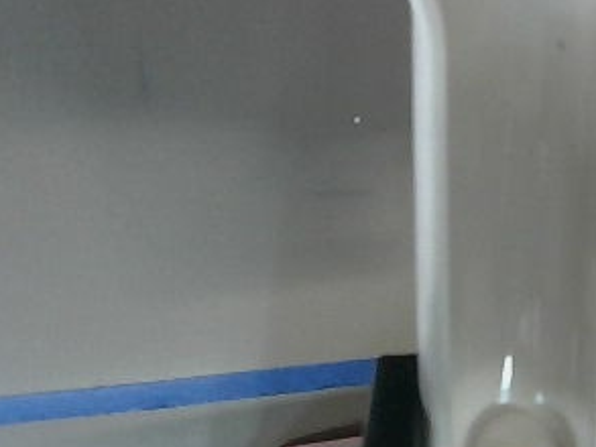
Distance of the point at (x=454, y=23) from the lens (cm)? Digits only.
14.2
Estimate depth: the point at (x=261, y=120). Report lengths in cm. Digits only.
20.8
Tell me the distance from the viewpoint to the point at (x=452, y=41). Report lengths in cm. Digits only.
14.2
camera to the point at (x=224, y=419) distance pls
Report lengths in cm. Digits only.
25.1
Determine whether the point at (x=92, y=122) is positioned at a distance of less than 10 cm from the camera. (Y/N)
N
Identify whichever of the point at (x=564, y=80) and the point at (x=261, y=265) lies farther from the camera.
point at (x=261, y=265)
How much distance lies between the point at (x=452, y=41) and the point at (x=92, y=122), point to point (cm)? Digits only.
9.6
